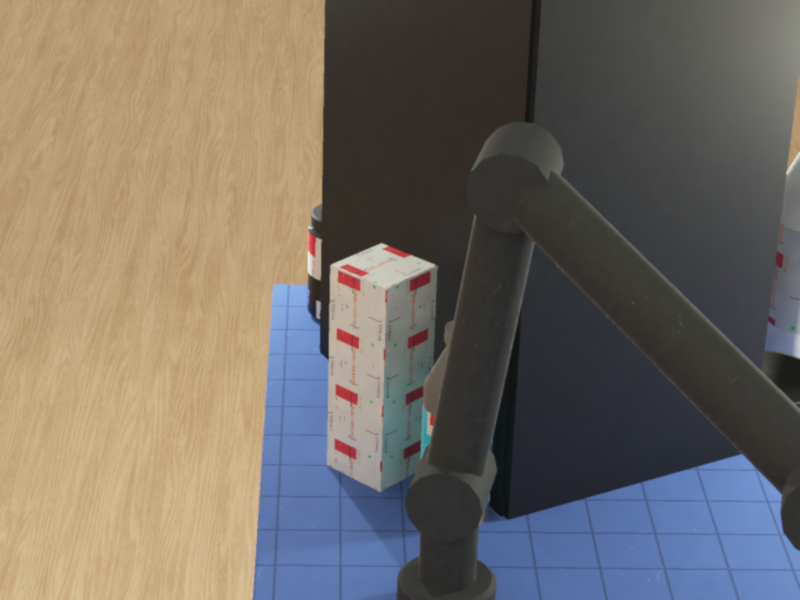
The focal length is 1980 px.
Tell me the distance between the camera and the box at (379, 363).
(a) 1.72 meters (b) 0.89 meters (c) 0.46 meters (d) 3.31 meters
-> a
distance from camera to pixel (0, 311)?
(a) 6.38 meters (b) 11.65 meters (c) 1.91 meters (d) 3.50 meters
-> d
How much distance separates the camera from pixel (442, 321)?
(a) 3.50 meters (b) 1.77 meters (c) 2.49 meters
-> b
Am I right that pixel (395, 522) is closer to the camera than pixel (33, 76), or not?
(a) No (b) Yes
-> b
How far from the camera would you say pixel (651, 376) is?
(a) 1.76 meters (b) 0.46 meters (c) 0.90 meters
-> a
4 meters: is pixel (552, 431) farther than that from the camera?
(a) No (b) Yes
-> a
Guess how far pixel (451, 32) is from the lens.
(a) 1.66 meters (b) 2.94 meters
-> a
